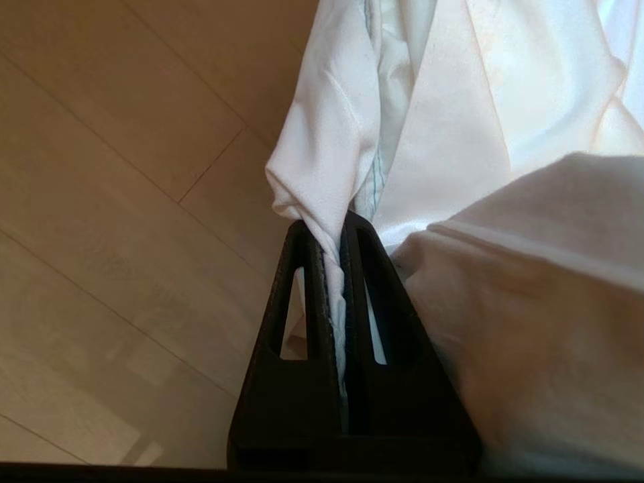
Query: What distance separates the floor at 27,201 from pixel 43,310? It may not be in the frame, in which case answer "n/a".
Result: The distance of the floor at 27,201 from pixel 43,310 is about 15.9 cm.
